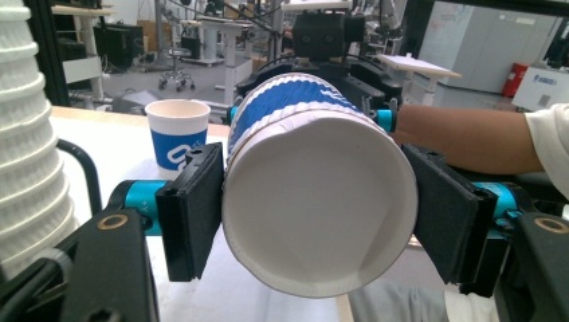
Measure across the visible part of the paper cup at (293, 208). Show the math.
Real size ~ 5.8 cm
Endpoints: (244, 266), (371, 120)
Size in the image = sqrt((371 - 244)**2 + (266 - 120)**2) = 194 px
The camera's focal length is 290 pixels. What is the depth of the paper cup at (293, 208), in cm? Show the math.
Distance = focal length * real size / size in the image = 290 * 5.8 / 194 = 8.7 cm
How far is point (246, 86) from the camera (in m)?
0.226
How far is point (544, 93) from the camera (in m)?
3.519
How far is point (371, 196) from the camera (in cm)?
8.7
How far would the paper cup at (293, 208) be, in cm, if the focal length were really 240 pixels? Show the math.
Distance = focal length * real size / size in the image = 240 * 5.8 / 194 = 7.2 cm
